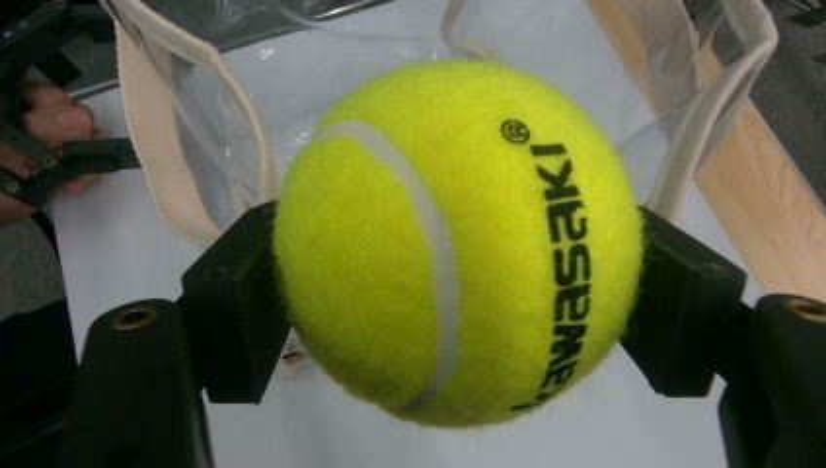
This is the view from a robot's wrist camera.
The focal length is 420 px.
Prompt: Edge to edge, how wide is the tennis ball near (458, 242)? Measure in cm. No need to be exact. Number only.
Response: 6

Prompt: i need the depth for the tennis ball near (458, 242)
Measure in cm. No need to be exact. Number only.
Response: 6

